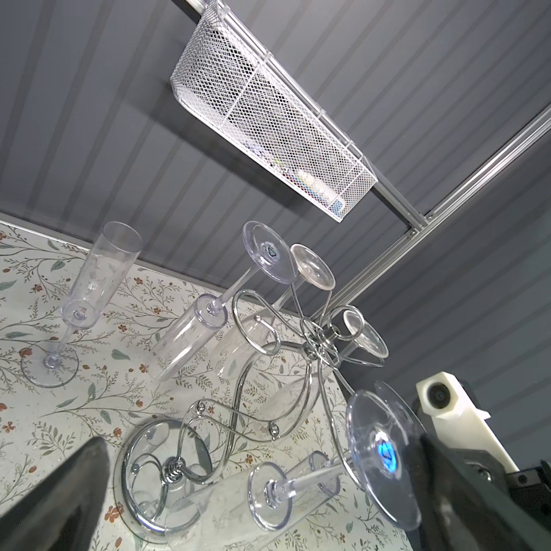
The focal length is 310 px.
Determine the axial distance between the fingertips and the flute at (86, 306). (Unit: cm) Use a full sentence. Measured along the approach axis, the fingertips are short of the flute at (86, 306) by 25.9 cm.
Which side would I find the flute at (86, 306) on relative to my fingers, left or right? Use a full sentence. With respect to the fingers, the flute at (86, 306) is located on the left.
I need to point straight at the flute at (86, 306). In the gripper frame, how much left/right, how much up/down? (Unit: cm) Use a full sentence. In the gripper's frame, pointing the fingers straight at the flute at (86, 306) calls for a shift of 20.6 cm left and 10.9 cm down.
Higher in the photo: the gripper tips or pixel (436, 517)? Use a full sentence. In the photo, the gripper tips appear higher than pixel (436, 517).
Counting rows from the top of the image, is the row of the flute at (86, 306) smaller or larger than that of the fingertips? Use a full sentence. The row number is smaller for the flute at (86, 306).
